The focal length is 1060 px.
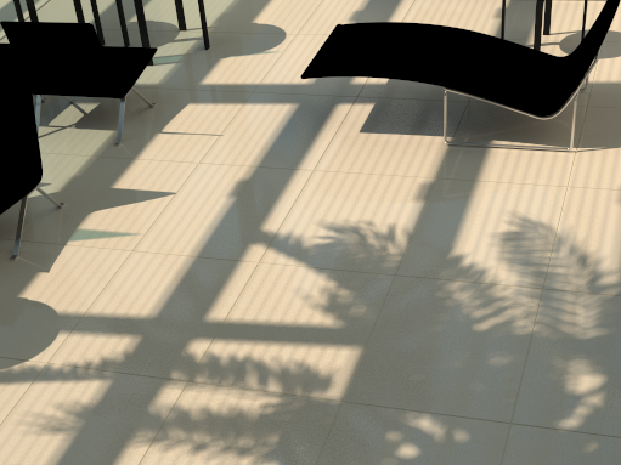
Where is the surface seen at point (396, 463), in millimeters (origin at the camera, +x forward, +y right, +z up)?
(4742, 396, -1043)

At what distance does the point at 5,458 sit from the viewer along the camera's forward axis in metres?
4.98

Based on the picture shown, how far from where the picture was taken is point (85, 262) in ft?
21.2

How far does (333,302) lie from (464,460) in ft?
4.75

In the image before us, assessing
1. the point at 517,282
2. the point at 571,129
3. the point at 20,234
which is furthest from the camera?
the point at 571,129

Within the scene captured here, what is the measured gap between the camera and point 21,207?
21.9 feet

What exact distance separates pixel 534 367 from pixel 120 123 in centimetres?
384

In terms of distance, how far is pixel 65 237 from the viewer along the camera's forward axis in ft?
22.2

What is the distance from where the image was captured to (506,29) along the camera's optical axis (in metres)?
8.98

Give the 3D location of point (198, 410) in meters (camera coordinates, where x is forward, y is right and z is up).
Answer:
(5.17, -0.55, -0.88)

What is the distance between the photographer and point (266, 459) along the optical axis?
15.9 feet

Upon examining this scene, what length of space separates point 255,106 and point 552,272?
303cm

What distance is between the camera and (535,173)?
22.8 ft

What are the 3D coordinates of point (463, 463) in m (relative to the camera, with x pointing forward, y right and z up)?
(4.71, 0.70, -1.03)

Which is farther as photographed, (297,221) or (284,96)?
(284,96)

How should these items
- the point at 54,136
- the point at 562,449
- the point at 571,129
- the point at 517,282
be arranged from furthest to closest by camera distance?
the point at 54,136 > the point at 571,129 > the point at 517,282 > the point at 562,449

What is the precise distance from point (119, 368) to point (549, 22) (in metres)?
4.89

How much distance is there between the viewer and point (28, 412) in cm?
527

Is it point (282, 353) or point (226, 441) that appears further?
point (282, 353)

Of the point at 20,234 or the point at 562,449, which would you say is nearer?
the point at 562,449

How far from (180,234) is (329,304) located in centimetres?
126

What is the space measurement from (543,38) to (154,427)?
5.10 m

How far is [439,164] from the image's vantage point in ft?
23.5
